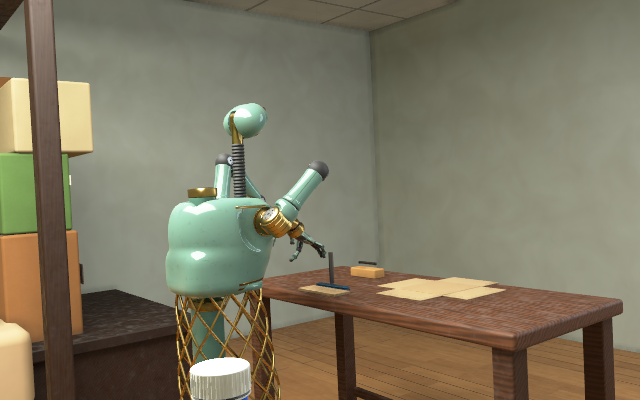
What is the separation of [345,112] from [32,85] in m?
3.44

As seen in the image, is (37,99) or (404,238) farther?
(404,238)

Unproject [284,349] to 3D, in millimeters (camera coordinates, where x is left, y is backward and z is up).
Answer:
(266, -4406, -1119)

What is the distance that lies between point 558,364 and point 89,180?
3.37m

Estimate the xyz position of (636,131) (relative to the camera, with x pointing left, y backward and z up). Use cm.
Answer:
(-206.7, -384.6, 44.7)

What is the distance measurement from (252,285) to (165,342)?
1.33 m

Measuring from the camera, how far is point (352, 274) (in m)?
2.62

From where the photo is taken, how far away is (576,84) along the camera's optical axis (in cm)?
414.8

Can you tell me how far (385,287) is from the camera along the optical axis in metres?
2.28

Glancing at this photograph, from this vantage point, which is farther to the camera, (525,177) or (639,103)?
(525,177)

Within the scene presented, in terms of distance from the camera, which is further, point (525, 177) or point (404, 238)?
point (404, 238)

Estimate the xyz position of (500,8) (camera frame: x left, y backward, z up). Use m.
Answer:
(-1.410, -4.600, 1.496)

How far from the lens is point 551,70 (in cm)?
429.1

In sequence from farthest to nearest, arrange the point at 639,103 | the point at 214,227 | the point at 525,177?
the point at 525,177, the point at 639,103, the point at 214,227

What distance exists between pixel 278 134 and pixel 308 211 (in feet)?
2.44

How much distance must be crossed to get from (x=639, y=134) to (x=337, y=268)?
2333 millimetres

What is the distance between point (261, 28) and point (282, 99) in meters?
0.62

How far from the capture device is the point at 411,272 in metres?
5.50

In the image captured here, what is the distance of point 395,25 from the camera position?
216.36 inches

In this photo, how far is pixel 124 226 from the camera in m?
4.27

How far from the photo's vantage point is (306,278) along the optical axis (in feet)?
8.60

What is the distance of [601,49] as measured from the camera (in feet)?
13.11

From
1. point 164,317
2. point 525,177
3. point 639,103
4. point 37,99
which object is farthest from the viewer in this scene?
point 525,177
